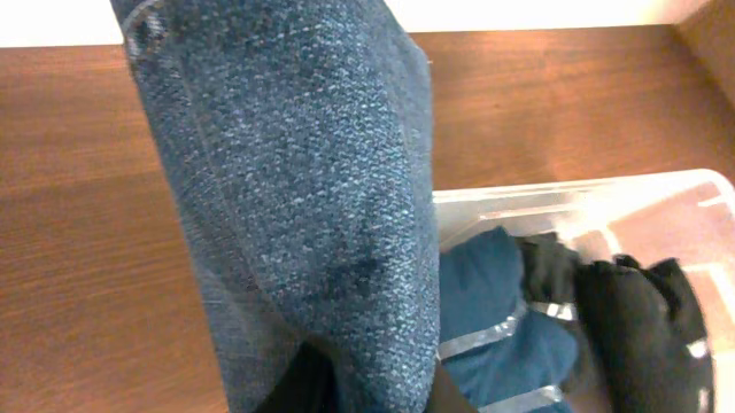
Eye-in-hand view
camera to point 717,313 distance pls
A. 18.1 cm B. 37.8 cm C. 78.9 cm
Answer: B
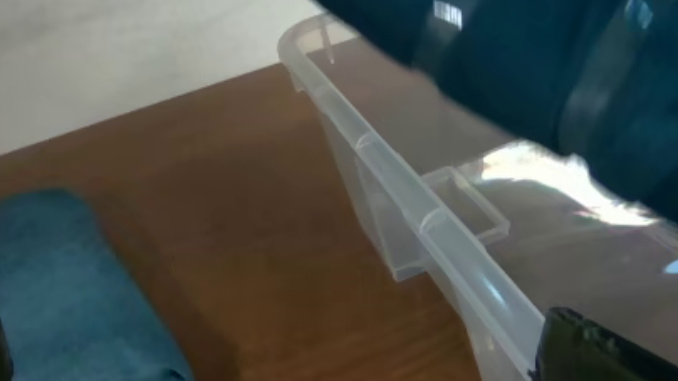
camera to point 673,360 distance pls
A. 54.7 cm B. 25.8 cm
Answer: B
